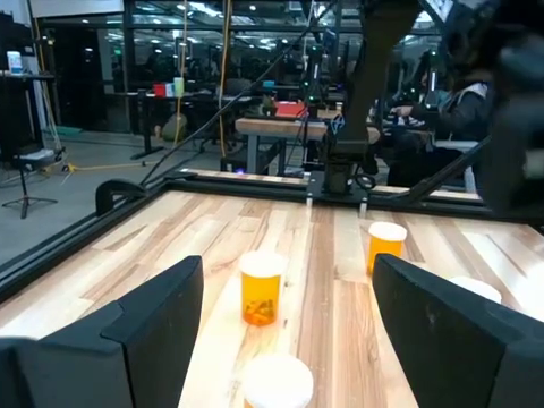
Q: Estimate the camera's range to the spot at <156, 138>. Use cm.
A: 408.9
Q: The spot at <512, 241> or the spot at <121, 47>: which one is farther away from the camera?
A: spot at <121, 47>
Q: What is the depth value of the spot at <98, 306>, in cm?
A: 39.3
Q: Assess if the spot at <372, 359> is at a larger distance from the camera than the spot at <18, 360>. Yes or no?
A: Yes.
